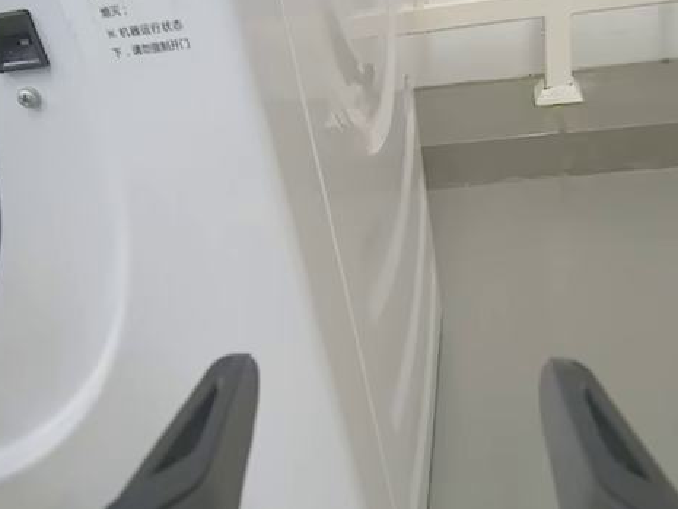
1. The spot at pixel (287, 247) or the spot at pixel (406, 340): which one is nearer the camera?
spot at pixel (287, 247)
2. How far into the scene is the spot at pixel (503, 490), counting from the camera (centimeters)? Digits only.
60.4
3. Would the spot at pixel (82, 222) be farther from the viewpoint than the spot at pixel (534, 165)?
No.
